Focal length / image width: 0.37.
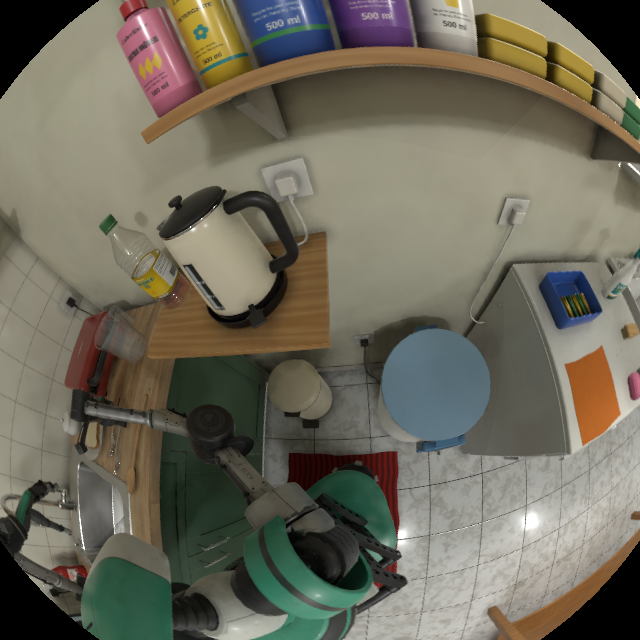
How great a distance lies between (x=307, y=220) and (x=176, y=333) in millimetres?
388

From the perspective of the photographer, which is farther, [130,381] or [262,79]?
[130,381]

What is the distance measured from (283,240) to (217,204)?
4.53 inches

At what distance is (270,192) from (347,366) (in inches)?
41.82

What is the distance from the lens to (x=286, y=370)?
102.5 cm

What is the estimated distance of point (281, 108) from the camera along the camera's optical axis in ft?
0.879

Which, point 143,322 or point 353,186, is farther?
point 143,322

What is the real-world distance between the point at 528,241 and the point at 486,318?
1.142 ft

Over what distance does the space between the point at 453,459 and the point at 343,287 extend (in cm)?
109.4

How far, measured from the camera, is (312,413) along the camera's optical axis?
42.46 inches

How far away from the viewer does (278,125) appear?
0.852 feet

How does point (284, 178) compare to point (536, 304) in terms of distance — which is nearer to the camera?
point (284, 178)

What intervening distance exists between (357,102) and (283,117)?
0.124m

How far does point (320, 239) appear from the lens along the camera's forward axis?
1.630 ft

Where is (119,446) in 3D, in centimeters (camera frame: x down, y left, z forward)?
(36.9, 58.4, 43.1)

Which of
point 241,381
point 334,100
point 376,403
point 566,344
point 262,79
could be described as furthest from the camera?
point 376,403

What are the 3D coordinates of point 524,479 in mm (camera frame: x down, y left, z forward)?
(914, -1172, 742)

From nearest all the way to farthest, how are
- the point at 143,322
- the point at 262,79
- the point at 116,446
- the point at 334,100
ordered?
the point at 262,79
the point at 334,100
the point at 116,446
the point at 143,322

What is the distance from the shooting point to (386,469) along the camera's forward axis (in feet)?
3.350

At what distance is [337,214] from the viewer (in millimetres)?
470

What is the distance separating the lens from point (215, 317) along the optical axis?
16.70 inches

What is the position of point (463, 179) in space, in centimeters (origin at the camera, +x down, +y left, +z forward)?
(-29.3, -29.9, 36.2)

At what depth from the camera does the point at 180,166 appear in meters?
0.336
